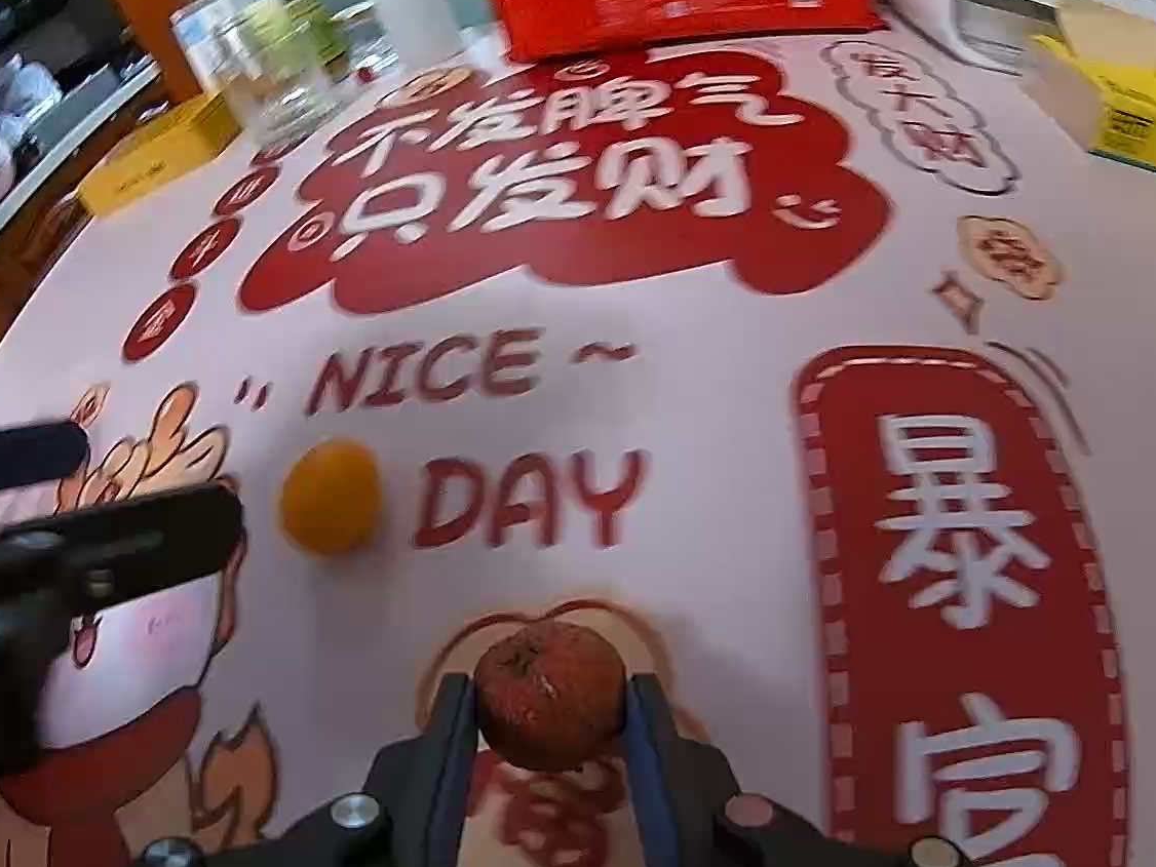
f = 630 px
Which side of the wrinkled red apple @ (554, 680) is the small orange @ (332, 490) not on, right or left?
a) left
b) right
b
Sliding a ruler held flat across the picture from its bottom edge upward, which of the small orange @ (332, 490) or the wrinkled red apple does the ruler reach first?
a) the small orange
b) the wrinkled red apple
b
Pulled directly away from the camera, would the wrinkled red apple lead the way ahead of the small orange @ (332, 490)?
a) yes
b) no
b
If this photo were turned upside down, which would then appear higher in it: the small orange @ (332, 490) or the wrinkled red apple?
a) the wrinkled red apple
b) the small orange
a
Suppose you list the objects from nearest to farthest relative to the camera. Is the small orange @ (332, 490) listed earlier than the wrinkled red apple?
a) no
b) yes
a
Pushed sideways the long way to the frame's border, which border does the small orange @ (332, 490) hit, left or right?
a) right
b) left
a
